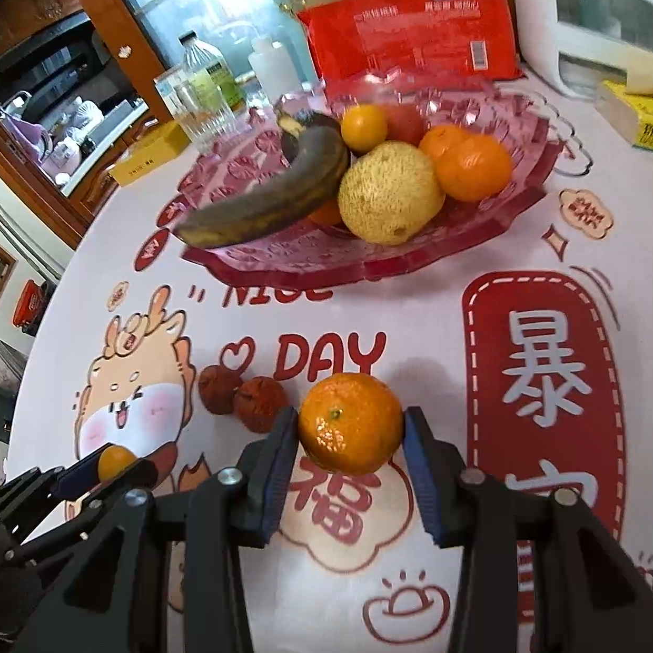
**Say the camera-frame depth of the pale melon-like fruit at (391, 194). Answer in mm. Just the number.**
165

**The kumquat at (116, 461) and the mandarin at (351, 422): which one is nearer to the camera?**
mandarin

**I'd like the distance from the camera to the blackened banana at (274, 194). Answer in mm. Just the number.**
162

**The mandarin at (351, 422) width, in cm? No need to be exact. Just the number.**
4

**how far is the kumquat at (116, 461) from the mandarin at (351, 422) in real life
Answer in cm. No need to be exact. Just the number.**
15

